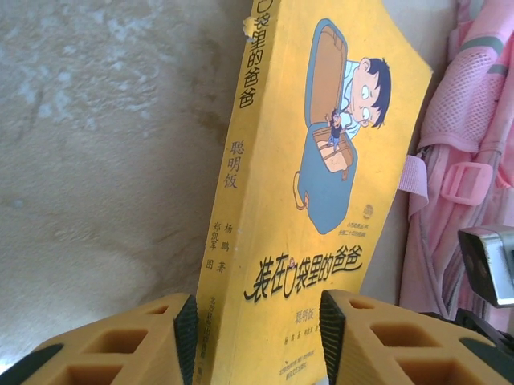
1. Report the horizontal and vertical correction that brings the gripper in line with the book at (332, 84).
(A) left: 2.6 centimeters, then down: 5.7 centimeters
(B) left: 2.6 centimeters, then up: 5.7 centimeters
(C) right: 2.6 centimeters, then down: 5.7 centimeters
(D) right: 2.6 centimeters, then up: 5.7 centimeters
D
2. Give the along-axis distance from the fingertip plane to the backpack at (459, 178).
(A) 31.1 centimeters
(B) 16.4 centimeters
B
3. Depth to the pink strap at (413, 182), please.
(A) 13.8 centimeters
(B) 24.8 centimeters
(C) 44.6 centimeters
B
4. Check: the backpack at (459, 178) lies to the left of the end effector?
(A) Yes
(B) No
B
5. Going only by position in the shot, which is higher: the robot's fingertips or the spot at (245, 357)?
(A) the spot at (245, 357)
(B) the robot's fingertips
B
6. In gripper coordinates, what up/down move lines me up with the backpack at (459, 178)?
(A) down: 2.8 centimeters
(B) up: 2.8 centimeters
A
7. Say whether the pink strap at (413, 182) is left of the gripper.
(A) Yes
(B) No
B
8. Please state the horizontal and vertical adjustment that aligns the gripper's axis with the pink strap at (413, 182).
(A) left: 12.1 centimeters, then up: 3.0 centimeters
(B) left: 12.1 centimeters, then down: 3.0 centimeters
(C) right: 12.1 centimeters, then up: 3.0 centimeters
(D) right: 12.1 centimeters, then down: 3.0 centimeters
D
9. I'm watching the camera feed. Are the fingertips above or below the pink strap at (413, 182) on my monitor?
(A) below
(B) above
A
